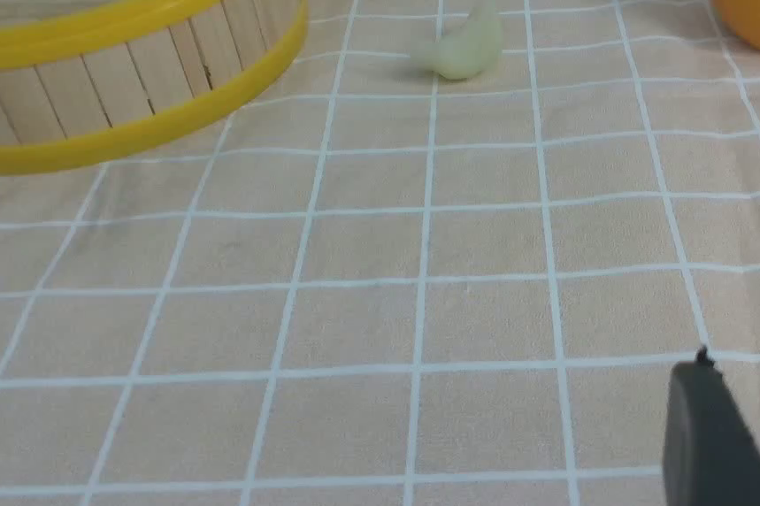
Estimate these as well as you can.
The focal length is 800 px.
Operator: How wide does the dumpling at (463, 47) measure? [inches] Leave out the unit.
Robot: 1.1
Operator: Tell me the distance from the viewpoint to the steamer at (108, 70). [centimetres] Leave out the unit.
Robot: 35.0
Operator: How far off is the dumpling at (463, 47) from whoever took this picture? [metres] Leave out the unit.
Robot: 0.409
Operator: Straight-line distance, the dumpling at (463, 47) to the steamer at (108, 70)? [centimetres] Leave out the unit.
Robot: 16.6
